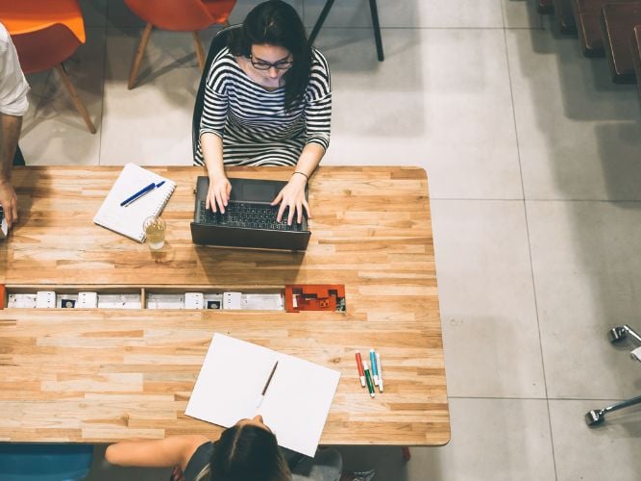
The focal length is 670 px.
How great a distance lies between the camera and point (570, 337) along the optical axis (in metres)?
3.44

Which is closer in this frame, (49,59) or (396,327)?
(396,327)

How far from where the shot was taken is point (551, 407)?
131 inches

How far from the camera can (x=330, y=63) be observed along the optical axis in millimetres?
3894

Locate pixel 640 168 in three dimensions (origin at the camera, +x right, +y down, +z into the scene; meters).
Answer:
(1.76, -0.39, 3.79)

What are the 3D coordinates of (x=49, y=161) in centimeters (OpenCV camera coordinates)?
(-148, -43, 355)

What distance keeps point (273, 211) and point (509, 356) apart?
5.45ft

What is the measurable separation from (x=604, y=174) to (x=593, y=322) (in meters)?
0.85

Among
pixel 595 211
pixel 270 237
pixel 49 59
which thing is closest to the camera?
pixel 270 237

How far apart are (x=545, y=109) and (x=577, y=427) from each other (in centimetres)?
175

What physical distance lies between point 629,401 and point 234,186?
6.84ft

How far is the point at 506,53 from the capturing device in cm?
402

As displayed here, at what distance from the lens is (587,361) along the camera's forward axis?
3.41 metres

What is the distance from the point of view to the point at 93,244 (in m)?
2.38

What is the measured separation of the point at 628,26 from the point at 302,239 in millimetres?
2182

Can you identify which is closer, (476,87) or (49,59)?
(49,59)

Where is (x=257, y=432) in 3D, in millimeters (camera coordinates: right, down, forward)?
(-181, 544, 1884)

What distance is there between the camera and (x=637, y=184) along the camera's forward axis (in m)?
3.76

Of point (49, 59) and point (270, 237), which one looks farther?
point (49, 59)

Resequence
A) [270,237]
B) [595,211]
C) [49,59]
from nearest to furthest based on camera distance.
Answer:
[270,237] < [49,59] < [595,211]

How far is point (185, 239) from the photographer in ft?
7.94

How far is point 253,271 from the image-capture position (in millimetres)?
2396

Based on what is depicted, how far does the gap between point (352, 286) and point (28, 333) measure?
1.15 metres
